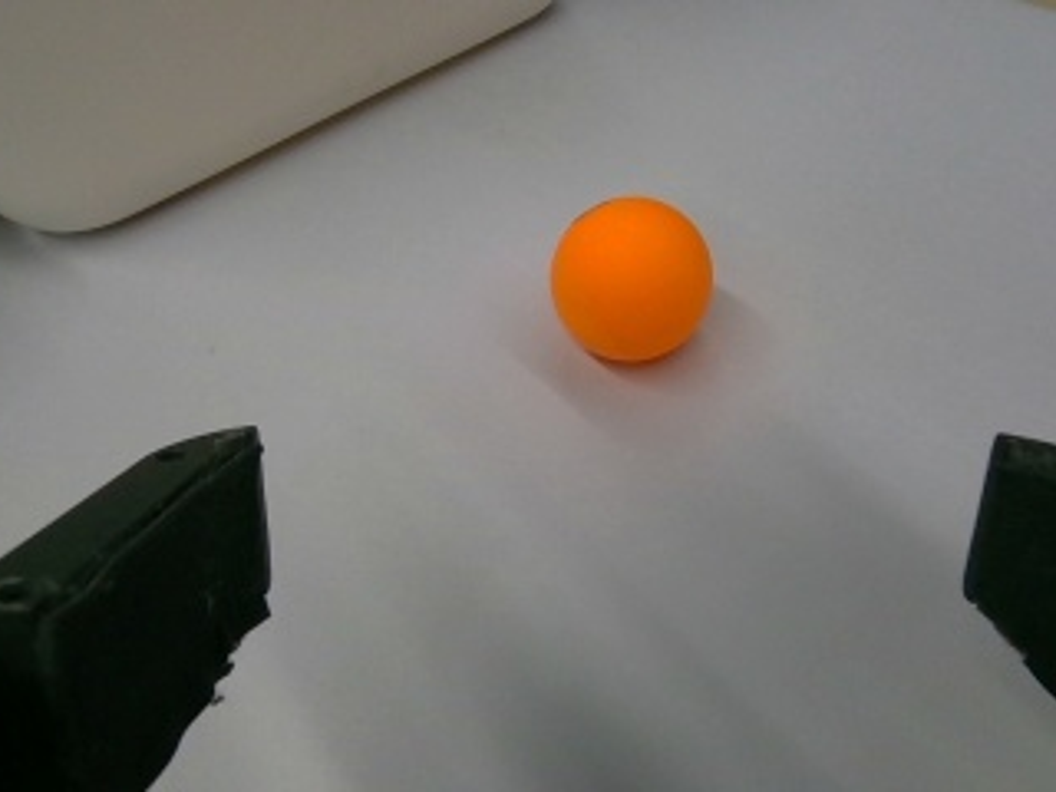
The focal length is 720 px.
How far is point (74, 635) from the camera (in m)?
0.055
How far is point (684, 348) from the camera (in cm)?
19.1
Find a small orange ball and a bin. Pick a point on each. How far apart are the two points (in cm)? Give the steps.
Small orange ball: at (631, 278), depth ≈ 16.4 cm
Bin: at (173, 84), depth ≈ 21.9 cm
Difference in the image plane ≈ 15.1 cm
Depth difference = 21.9 - 16.4 = 5.5 cm
Total distance = sqrt(difference in the image plane^2 + depth difference^2) = sqrt(15.1^2 + 5.5^2) = 16.1 cm
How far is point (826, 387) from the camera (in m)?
0.178
